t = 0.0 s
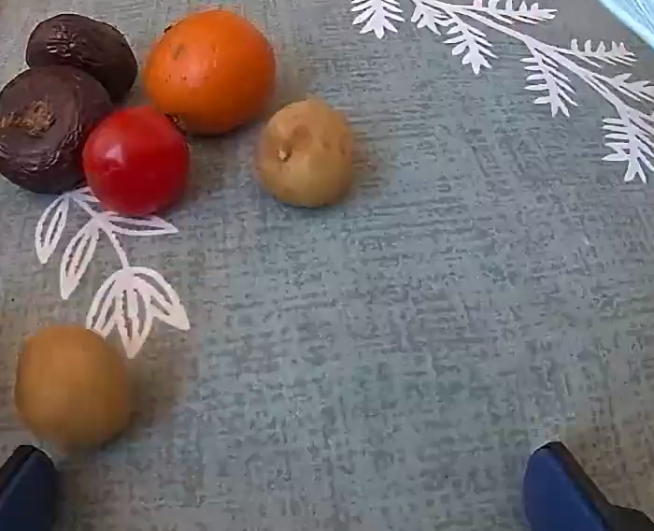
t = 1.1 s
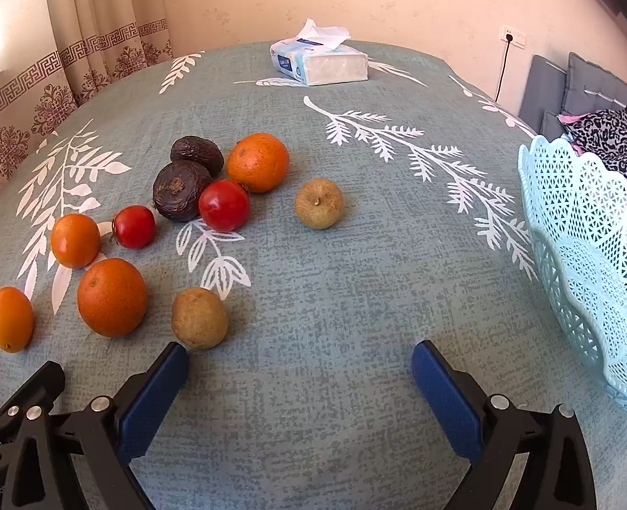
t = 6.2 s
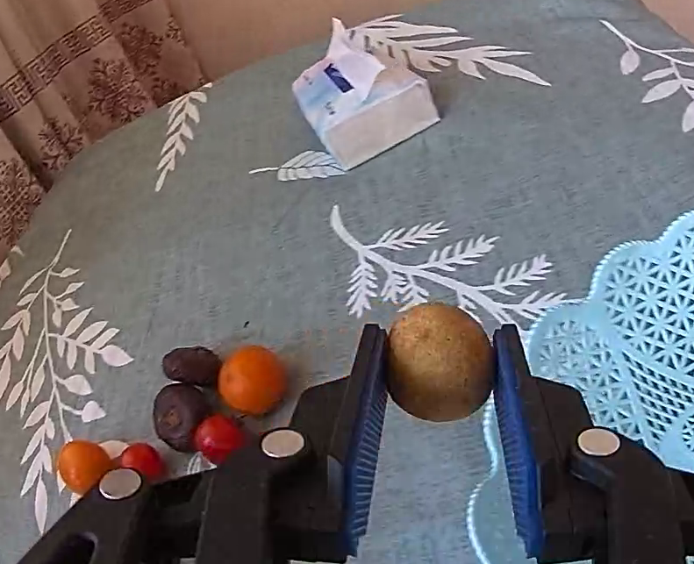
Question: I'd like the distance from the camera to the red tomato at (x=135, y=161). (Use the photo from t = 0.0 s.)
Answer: 0.141 meters

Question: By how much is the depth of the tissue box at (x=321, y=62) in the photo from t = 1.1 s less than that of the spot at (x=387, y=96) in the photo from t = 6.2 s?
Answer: 0.123 meters

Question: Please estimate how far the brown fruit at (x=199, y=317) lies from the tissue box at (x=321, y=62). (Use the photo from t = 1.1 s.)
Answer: 0.320 meters

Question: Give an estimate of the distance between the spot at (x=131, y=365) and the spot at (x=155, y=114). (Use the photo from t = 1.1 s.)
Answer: 0.313 meters

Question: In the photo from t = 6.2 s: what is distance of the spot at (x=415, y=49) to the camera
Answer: 0.516 meters

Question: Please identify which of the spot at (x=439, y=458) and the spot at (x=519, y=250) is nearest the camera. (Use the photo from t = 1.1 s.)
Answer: the spot at (x=439, y=458)

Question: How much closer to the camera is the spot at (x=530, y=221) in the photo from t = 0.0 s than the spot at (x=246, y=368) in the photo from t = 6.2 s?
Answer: 0.139 meters

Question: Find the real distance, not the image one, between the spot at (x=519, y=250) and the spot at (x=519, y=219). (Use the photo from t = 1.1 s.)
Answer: 0.036 meters

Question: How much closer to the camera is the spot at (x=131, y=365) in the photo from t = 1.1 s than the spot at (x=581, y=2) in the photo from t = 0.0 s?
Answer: 0.141 meters

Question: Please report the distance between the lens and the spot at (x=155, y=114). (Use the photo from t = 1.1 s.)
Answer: 0.276 meters

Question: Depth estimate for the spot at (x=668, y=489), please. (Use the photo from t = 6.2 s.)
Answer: 0.062 meters

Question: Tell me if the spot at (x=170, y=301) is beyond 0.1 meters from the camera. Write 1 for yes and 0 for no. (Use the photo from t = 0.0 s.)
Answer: 1

